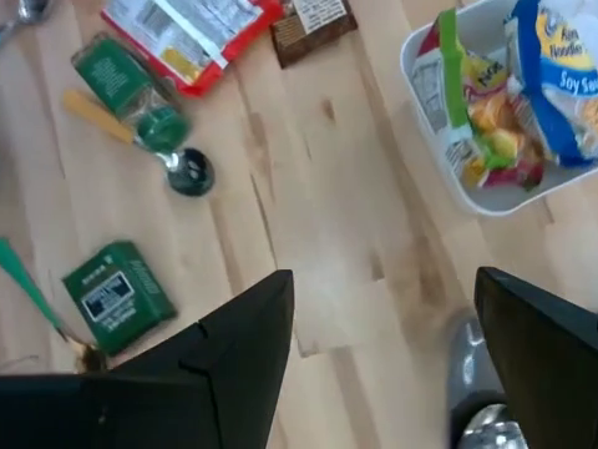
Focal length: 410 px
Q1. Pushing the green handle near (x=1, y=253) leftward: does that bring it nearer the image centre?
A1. No

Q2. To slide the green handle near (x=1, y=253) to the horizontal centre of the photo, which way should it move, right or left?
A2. Right

